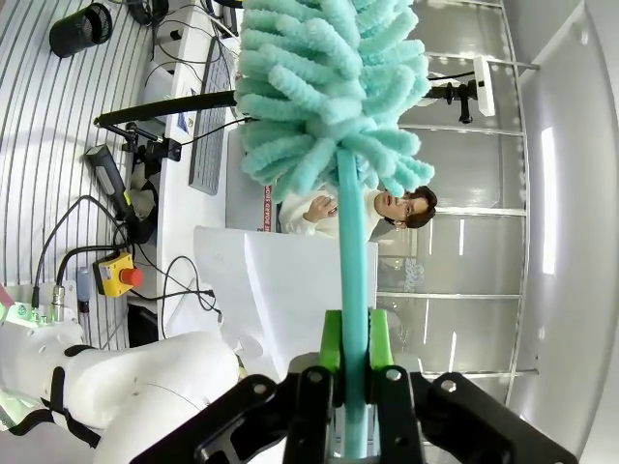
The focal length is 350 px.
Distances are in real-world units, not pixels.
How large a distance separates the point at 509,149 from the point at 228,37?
2.244 m

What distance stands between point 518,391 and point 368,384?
9.692ft

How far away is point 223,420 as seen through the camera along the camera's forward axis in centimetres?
8.3

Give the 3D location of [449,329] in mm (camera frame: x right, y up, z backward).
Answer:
(1032, -692, -2428)

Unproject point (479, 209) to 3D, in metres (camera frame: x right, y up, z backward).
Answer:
(1.242, 0.203, -2.392)

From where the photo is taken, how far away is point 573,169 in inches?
71.99

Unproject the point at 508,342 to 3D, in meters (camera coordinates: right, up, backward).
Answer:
(1.504, -0.810, -2.307)

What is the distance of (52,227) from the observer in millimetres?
518

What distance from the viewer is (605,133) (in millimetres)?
1457

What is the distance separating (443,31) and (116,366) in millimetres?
3088

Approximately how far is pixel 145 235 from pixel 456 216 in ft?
7.281

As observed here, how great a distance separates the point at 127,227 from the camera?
2.400 feet

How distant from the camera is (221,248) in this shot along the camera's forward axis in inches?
26.09

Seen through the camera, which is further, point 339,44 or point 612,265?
point 612,265

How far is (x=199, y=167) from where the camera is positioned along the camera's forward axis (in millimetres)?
866

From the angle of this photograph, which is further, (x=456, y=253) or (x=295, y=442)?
(x=456, y=253)

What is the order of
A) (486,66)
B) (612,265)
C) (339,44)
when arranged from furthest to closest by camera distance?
(612,265), (486,66), (339,44)

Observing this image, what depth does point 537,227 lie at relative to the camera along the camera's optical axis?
2.249 metres

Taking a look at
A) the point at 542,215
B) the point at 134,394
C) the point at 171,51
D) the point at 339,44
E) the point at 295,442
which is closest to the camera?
the point at 295,442

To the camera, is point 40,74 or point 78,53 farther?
point 78,53

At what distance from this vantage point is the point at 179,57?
2.441ft

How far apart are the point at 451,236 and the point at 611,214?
1193mm

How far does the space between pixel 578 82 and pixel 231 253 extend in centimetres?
234.5
